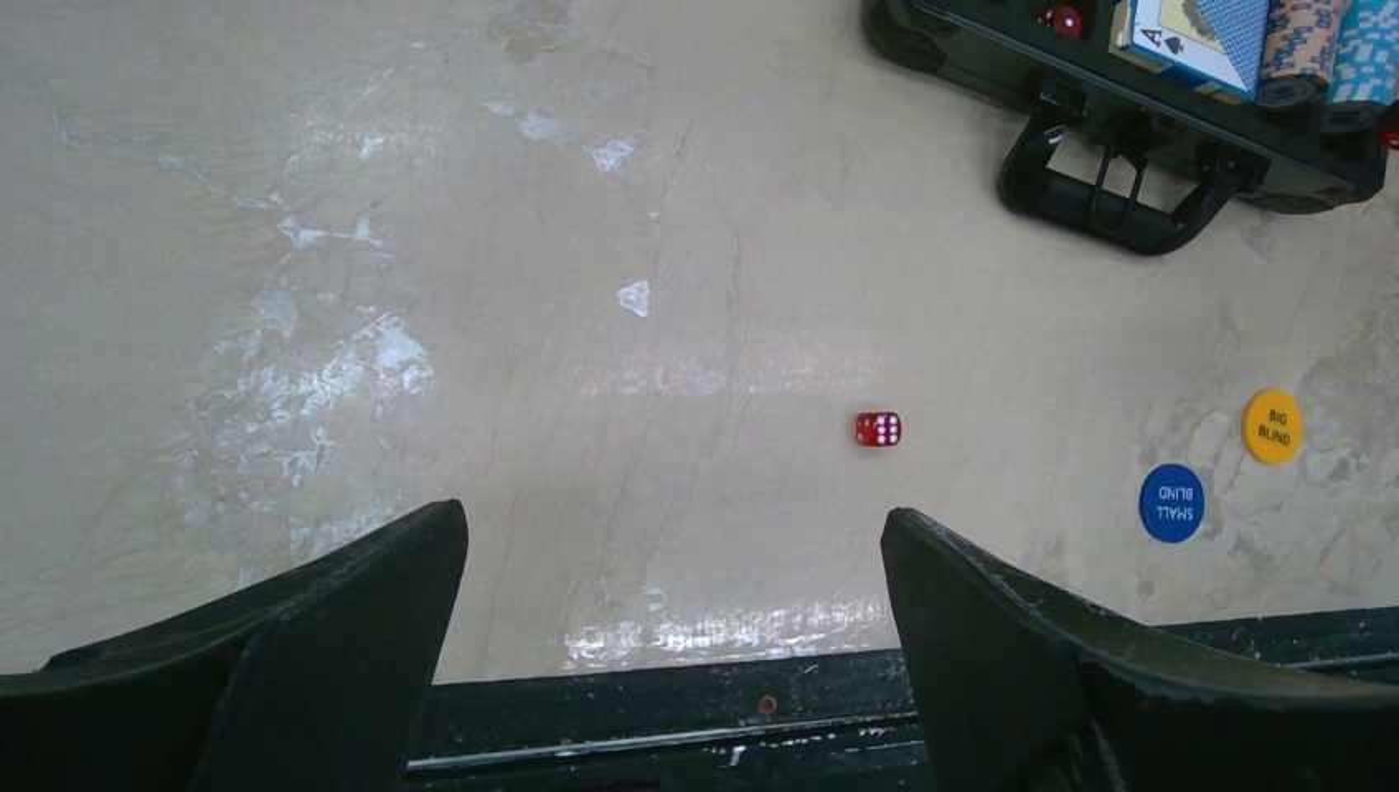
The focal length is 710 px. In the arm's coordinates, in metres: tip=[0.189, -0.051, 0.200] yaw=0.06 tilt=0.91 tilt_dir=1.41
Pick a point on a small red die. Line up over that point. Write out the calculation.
Small red die: at (876, 424)
Going straight down, the gripper lands at: (575, 467)
Error right in the image ≈ 0.151 m
Error up in the image ≈ 0.021 m
Image right, in the arm's axes = (cos(yaw), sin(yaw)) = (cos(0.06), sin(0.06)) = (0.998, 0.060)
Image up, in the arm's axes = (-sin(yaw), cos(yaw)) = (-0.060, 0.998)
Move = error right · image right + error up · image up = 0.151 · (0.998, 0.060) + 0.021 · (-0.060, 0.998) = (0.149, 0.030) m
Goal = tip + move = (0.189, -0.051) + (0.149, 0.030) = (0.338, -0.021) m
Distance to move = √(0.149² + 0.030²) = 0.152 m
Already lined up (within 0.02 m)? 0.152 ≥ 0.02, so no
